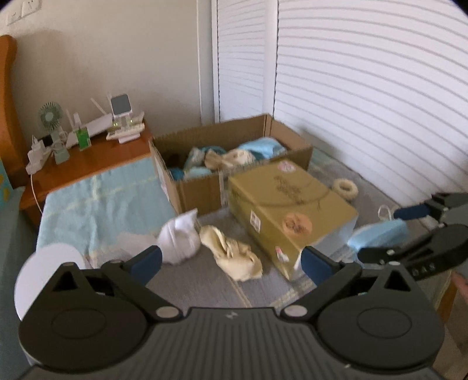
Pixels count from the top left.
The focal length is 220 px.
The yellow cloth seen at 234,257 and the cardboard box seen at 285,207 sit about 7.1cm from each other.
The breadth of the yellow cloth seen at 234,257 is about 3.4cm.
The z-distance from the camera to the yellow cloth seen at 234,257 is 21.2cm.
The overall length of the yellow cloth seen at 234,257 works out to 7.7cm.
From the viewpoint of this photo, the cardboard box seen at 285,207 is 21.3cm away.
